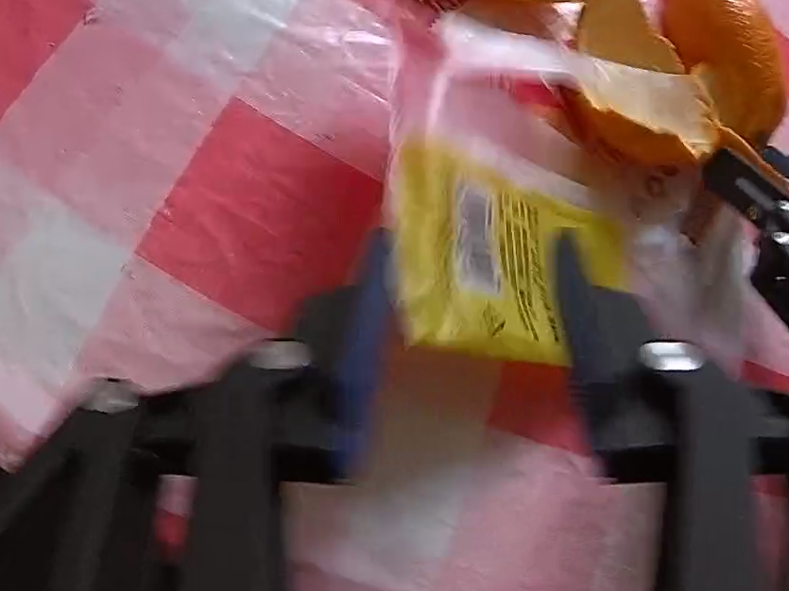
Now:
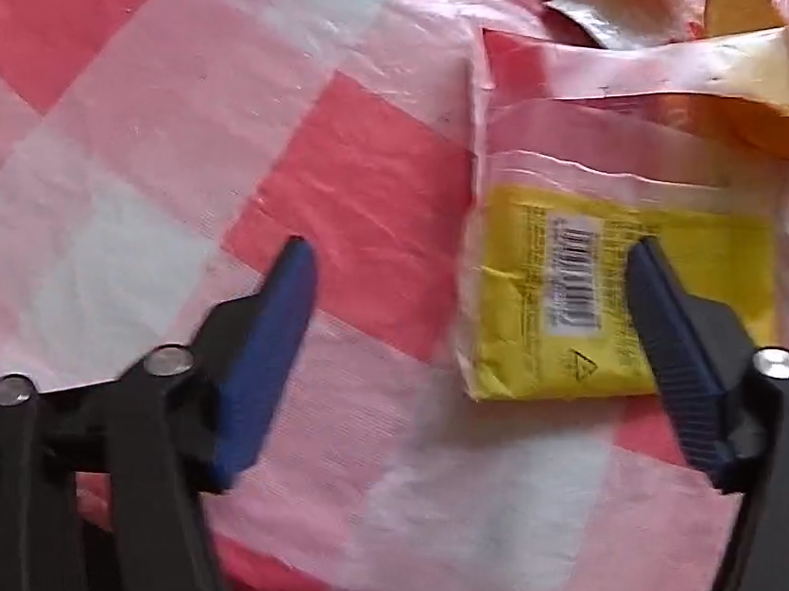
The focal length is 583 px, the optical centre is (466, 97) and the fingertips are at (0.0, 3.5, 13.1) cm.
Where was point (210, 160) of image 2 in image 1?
[125, 177]
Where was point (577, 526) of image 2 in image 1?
[456, 496]
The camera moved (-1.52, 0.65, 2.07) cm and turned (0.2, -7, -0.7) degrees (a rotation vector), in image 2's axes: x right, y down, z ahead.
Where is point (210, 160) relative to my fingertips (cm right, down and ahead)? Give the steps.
Same point in image 1: (125, 177)
Lens distortion: too large to triangulate
Depth ≈ 12.6 cm
Right of the camera ≈ -6.0 cm
Down from the camera ≈ 1.4 cm
From the fingertips = (right, down, depth) - fingertips = (-6.0, 1.4, 12.6) - (0.0, 3.5, 13.1) = (-6.0, -2.1, -0.5) cm
If I closed now, would that point be between the fingertips? no
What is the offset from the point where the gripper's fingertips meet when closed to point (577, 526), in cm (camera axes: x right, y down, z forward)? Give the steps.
Same point in image 1: (456, 496)
Lens distortion: too large to triangulate
Depth ≈ 11.3 cm
Right of the camera ≈ 2.7 cm
Down from the camera ≈ 10.6 cm
From the fingertips = (right, down, depth) - fingertips = (2.7, 10.6, 11.3) - (0.0, 3.5, 13.1) = (2.7, 7.1, -1.8) cm
If I closed now, would that point be between the fingertips? no
